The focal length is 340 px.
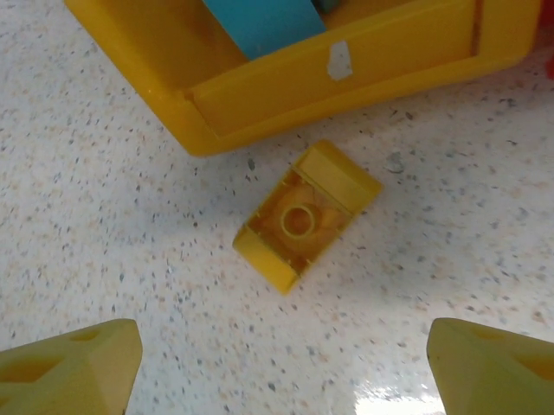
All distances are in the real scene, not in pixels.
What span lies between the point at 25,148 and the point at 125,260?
96mm

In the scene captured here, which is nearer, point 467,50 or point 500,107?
point 467,50

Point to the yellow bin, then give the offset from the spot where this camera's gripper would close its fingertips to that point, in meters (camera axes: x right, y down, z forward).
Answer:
(286, 78), offset (0.001, -0.078, 0.018)

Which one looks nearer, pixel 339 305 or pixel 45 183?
pixel 339 305

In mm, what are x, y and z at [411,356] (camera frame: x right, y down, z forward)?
(56, 61, 141)

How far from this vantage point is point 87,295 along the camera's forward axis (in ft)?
0.621

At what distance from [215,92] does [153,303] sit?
0.117 m

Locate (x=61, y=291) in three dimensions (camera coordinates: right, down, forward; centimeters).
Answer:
(-12.5, 4.7, 19.5)

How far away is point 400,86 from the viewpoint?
11.1cm

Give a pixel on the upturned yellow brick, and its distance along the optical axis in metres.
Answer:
[305,216], 0.133 metres

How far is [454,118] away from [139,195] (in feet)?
0.499

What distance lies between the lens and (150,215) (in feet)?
0.576

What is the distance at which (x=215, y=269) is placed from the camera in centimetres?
16.6

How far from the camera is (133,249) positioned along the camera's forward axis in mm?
179

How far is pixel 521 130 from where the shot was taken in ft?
0.417

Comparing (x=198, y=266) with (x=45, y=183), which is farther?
(x=45, y=183)

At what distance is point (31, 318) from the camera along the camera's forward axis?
7.96 inches

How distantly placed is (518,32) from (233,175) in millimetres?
116

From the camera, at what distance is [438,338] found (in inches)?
3.49
